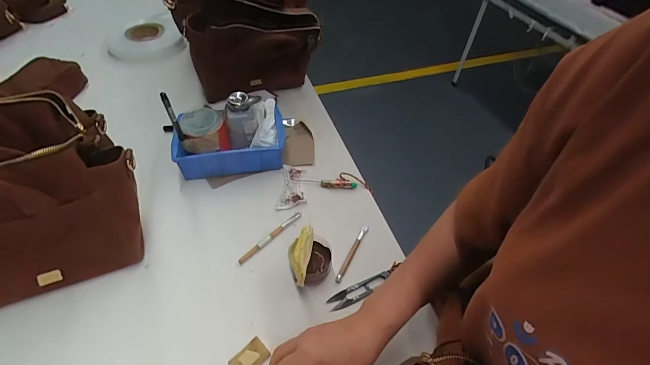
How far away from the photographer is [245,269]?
1.665 feet

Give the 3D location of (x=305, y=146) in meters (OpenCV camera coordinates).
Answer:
(-0.041, -0.076, 0.707)

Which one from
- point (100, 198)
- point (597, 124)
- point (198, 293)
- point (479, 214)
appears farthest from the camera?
point (198, 293)

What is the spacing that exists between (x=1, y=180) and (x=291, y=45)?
1.734 feet

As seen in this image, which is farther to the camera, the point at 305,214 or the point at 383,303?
the point at 305,214

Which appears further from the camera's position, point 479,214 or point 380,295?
point 380,295

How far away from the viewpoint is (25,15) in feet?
3.480

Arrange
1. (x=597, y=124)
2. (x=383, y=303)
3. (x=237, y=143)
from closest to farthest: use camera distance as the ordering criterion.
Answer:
1. (x=597, y=124)
2. (x=383, y=303)
3. (x=237, y=143)

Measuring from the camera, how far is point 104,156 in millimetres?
435

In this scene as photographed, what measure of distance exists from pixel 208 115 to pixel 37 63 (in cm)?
49.8

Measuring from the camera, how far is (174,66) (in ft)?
3.165

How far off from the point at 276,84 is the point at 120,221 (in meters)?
0.513

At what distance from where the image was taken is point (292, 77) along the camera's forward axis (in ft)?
2.760

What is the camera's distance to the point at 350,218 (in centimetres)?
58.4

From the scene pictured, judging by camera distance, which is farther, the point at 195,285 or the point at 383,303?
the point at 195,285

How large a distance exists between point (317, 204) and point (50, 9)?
3.795 ft

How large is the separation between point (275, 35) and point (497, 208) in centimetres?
56.1

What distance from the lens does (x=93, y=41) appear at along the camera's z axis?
935 mm

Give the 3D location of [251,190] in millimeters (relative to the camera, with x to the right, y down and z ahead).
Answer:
(-135, 14, 607)

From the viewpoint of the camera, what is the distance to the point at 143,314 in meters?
0.465

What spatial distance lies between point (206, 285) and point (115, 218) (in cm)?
15.9

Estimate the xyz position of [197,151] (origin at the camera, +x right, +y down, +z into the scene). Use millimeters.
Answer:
(-238, -58, 617)

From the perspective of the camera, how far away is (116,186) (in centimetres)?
44.4
